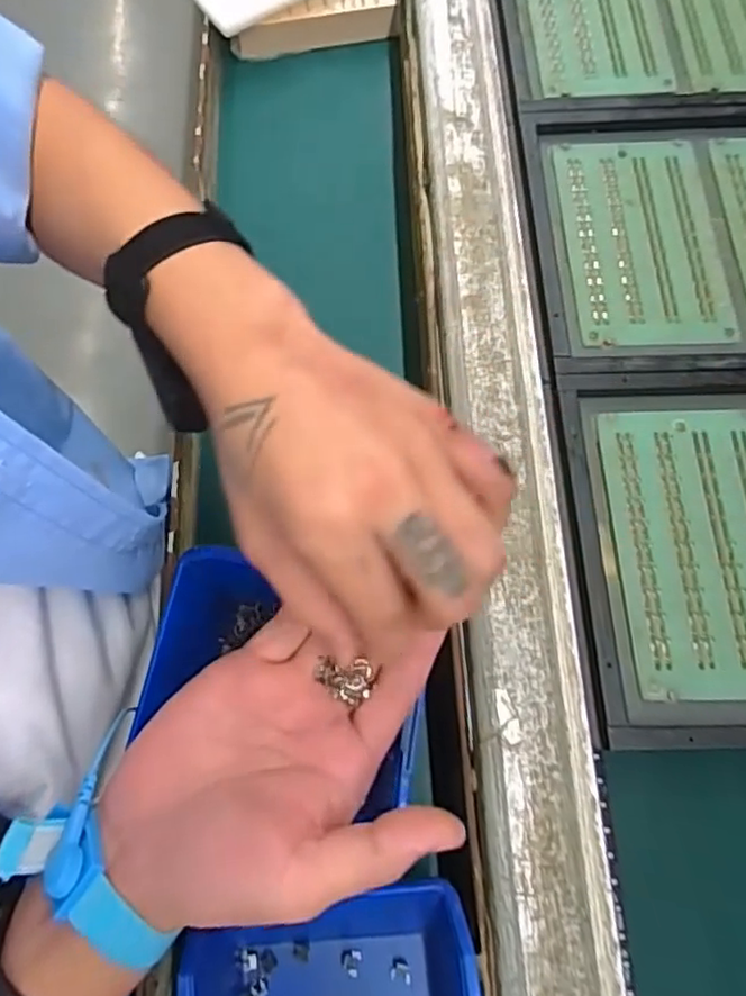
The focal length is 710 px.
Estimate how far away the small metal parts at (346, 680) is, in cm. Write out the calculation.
Endpoints: (314, 677), (378, 677)
Actual span ~ 2.7 cm
Span in pixels = 378 - 314 = 64 px
Distance = focal length * actual span / span in pixels = 710 * 2.7 / 64 = 30.0 cm
